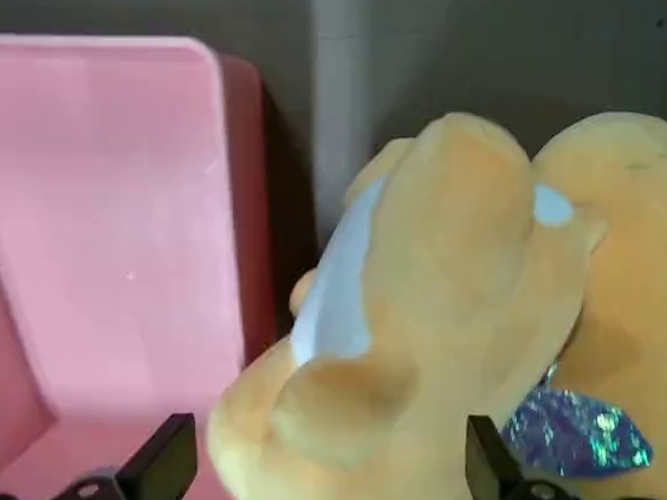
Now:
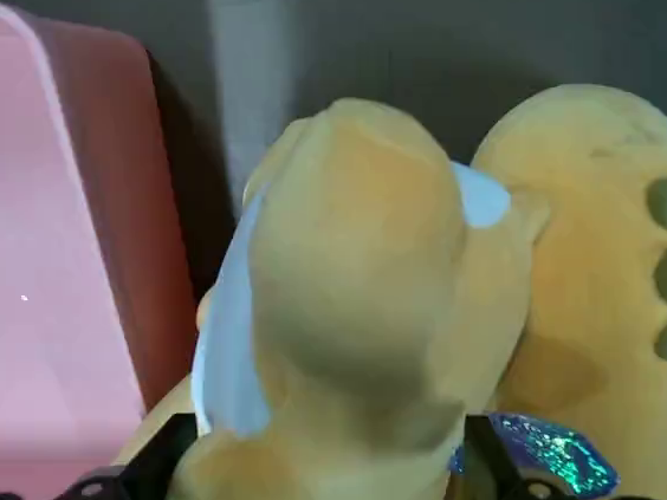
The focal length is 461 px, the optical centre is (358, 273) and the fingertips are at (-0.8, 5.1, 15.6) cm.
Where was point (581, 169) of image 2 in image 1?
[621, 179]
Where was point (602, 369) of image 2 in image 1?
[635, 345]
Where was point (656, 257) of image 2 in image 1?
out of view
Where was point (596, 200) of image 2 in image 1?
[633, 203]
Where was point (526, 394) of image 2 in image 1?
[576, 371]
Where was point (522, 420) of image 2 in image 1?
[569, 396]
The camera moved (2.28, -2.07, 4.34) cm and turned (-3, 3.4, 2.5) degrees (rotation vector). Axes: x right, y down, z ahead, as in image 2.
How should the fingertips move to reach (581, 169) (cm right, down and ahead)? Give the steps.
Match in image 1: (621, 179)
Lens distortion: small
Corrected for the turn = (621, 179) rotated by (3, -3.4, -2.5) degrees = (584, 146)
Disparity in y = 146 - 169 = -23 px
Pixels from centre = 146 - 273 = -127 px
Depth = (focal length * move down - pixels from centre * move ahead) / disparity = (461 * (-2.07) - (-127) * 4.34) / (-23) = (-954.27 - (-551.18)) / (-23) = -403.09 / (-23) = 17.5 cm
Right of the camera = (x - centre x) * depth / focal length = (581 - 358) * 17.5 / 461 = 8.5 cm
Down from the camera = (y - centre y) * depth / focal length = (169 - 273) * 17.5 / 461 = -3.9 cm
Offset = (right, down, depth) - fingertips = (8.5, -3.9, 17.5) - (-0.8, 5.1, 15.6) = (9.3, -9.0, 1.9) cm
Is that point where the fingertips would close? no
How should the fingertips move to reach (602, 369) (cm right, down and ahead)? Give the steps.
Match in image 1: (635, 345)
Lens distortion: small
Corrected for the turn = (635, 345) rotated by (3, -3.4, -2.5) degrees = (600, 307)
Disparity in y = 307 - 369 = -62 px
Pixels from centre = 307 - 273 = 34 px
Depth = (focal length * move down - pixels from centre * move ahead) / disparity = (461 * (-2.07) - 34 * 4.34) / (-62) = (-954.27 - 147.56) / (-62) = -1101.83 / (-62) = 17.8 cm
Right of the camera = (x - centre x) * depth / focal length = (602 - 358) * 17.8 / 461 = 9.4 cm
Down from the camera = (y - centre y) * depth / focal length = (369 - 273) * 17.8 / 461 = 3.7 cm
Offset = (right, down, depth) - fingertips = (9.4, 3.7, 17.8) - (-0.8, 5.1, 15.6) = (10.2, -1.4, 2.2) cm
Is that point where the fingertips would close? no
